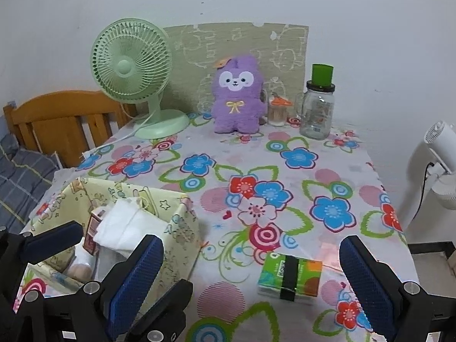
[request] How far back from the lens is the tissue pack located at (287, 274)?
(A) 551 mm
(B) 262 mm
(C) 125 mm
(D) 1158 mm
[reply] B
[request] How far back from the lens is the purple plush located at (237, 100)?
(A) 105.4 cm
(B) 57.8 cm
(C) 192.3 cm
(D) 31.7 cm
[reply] B
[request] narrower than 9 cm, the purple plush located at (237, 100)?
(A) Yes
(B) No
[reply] B
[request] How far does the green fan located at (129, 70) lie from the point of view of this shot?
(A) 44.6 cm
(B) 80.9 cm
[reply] A
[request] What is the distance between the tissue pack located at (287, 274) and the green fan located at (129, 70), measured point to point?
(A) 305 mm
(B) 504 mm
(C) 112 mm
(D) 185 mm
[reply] B
